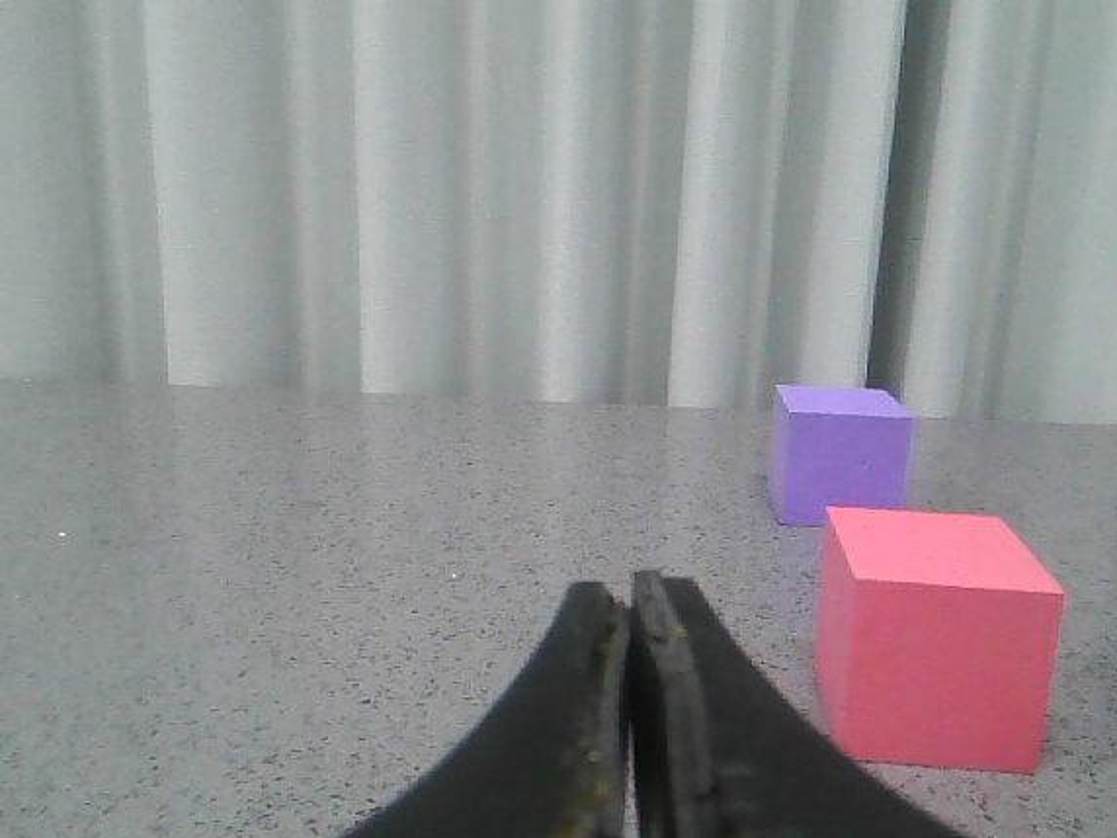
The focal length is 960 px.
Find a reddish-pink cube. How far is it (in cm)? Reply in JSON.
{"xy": [940, 614], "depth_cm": 28.3}
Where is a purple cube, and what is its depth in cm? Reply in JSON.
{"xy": [840, 438], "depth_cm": 47.6}
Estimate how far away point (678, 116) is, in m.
0.694
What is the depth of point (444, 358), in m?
0.746
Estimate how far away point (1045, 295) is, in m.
0.720
